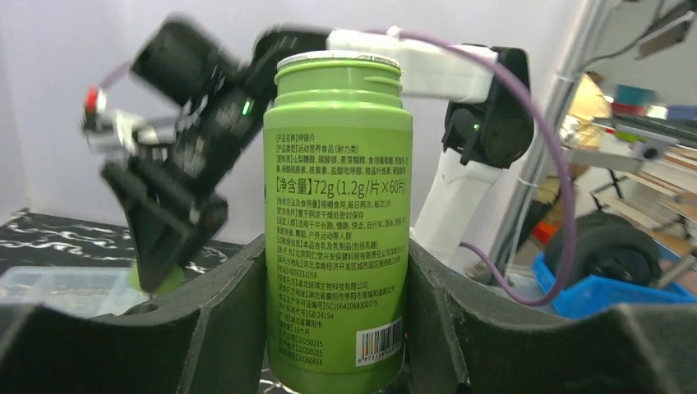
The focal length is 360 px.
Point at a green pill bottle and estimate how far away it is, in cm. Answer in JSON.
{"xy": [337, 122], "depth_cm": 9.6}
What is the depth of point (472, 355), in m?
0.064
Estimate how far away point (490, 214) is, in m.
0.800
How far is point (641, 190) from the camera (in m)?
2.254
